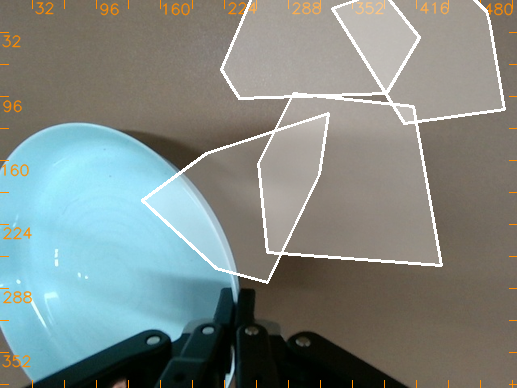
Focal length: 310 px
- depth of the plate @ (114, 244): 6.7 inches
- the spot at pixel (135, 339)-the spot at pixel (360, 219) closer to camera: the spot at pixel (135, 339)
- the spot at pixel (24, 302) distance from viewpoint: 7.2 inches
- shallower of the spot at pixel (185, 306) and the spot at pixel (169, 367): the spot at pixel (169, 367)
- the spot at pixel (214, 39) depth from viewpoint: 7.2 inches
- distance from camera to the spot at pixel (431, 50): 7.0 inches
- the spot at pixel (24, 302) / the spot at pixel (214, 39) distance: 7.5 inches
